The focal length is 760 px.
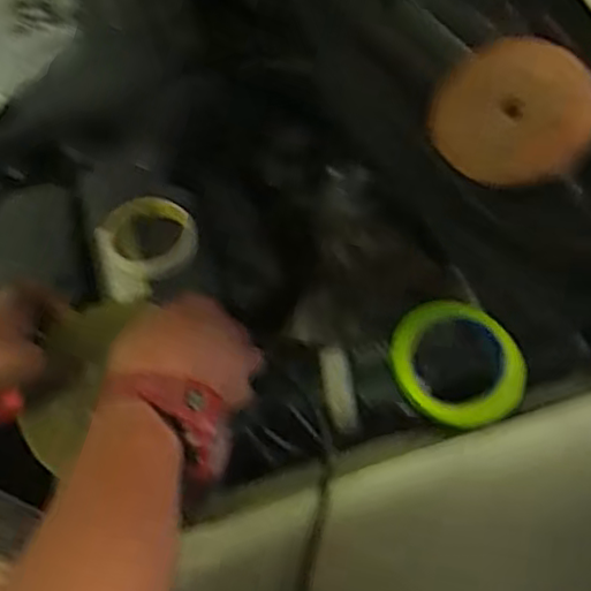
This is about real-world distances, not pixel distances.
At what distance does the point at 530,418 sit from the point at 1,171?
71.4 centimetres

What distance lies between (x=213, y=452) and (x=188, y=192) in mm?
425

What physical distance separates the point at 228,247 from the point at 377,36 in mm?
301

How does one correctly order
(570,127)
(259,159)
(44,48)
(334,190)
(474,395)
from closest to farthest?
(474,395), (570,127), (334,190), (259,159), (44,48)

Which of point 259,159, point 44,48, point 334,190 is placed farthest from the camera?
point 44,48

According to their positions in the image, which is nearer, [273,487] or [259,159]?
[273,487]

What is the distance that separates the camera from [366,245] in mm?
789

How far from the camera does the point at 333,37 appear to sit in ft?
3.145

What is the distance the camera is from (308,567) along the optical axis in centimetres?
61.8

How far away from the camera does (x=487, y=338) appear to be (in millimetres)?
610

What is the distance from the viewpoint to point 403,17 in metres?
0.808

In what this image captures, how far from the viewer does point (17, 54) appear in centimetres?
108.6

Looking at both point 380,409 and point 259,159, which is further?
point 259,159

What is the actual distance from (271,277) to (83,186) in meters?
0.282

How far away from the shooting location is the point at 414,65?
81.8 centimetres

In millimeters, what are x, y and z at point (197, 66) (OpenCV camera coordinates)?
(-133, -311, 1021)

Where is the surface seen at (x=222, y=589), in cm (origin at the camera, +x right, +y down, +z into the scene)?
(-5.8, 23.5, 62.4)

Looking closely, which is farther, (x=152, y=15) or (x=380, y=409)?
(x=152, y=15)

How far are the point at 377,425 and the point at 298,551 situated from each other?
11.6 cm

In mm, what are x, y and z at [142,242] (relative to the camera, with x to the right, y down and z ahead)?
(-159, -55, 791)

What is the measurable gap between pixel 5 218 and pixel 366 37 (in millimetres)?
472

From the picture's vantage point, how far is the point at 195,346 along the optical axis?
0.490 meters

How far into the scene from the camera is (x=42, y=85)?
1073mm
